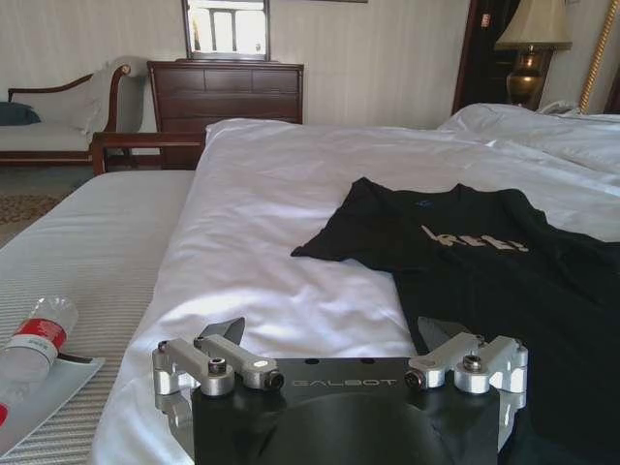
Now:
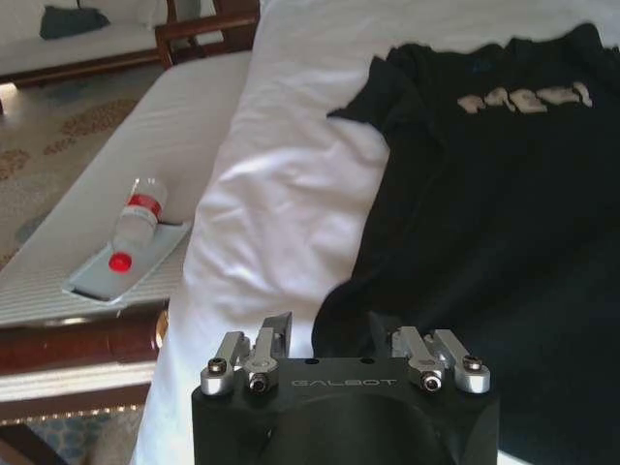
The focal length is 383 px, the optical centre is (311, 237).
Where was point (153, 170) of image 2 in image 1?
[62, 287]
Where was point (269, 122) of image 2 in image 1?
[224, 253]
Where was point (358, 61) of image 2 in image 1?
[312, 201]
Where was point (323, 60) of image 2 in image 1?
[277, 194]
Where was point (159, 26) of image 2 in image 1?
[97, 133]
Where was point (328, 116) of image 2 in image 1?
[293, 255]
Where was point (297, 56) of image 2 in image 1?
[250, 186]
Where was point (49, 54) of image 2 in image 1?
out of view
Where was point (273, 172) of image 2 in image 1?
[232, 317]
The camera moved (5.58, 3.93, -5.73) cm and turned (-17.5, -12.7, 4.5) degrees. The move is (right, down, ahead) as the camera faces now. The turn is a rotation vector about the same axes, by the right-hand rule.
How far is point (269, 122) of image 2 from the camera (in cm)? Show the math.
In image 1: (224, 253)
Lens distortion: small
Without the rotation = (224, 253) rotated by (17.5, 12.7, -4.5) degrees = (306, 138)
Parallax in x = 306 - 269 = 37 px
Pixels from centre = 306 - 311 = -5 px
Depth = (focal length * move right - pixels from centre * move ahead) / parallax = (383 * 5.58 - (-5) * (-5.73)) / 37 = (2137.14 - 28.65) / 37 = 2108.49 / 37 = 57.0 cm
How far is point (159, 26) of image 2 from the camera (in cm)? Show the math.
In image 1: (97, 133)
Lens distortion: small
Without the rotation = (97, 133) rotated by (17.5, 12.7, -4.5) degrees = (167, 25)
Parallax in x = 167 - 159 = 8 px, too small to triangulate
Depth by eye ~ 159.0 cm
